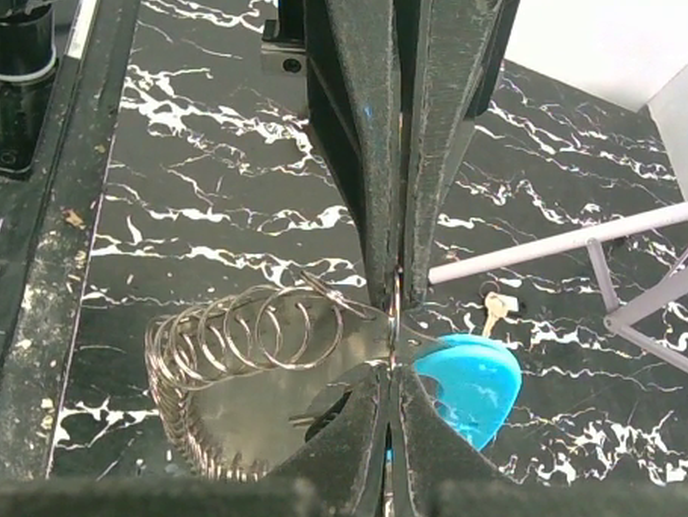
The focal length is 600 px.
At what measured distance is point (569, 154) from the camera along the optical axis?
72.1cm

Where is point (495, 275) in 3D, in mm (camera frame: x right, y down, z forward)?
(146, 17, 562)

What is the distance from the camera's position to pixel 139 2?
55.9 centimetres

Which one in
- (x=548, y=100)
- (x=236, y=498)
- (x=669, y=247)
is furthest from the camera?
(x=548, y=100)

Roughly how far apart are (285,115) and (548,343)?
1.061 ft

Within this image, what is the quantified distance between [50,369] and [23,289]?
57 millimetres

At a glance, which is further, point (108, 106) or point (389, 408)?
point (108, 106)

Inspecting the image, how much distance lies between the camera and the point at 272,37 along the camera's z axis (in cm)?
19.8

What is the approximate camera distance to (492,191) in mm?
624

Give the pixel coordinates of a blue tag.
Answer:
(469, 384)

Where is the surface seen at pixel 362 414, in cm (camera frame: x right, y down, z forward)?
(0.3, 2.8, 10.4)

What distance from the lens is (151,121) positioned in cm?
49.4

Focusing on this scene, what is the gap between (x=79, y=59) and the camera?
1.655 feet

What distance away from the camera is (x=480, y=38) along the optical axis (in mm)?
141

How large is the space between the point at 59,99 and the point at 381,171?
41.0cm

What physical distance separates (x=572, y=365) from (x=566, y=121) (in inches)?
14.14

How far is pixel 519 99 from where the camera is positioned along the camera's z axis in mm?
738

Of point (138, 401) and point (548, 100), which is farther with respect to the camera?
point (548, 100)
